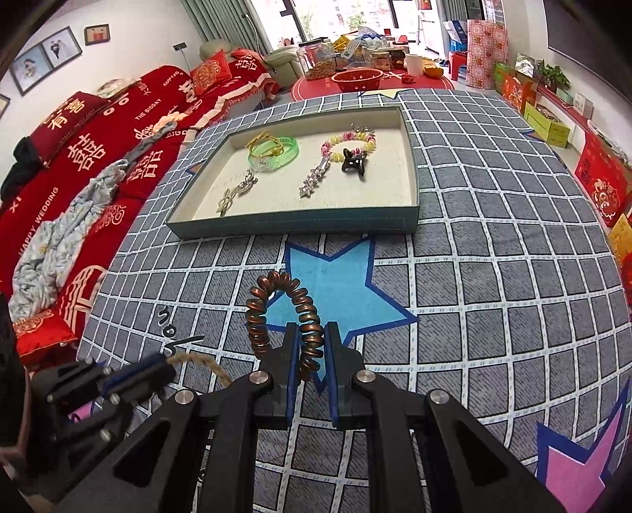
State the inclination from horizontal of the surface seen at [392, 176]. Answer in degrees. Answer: 2 degrees
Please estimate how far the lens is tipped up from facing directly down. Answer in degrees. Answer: 37 degrees
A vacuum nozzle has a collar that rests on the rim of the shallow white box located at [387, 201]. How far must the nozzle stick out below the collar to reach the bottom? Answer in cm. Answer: 3.0 centimetres
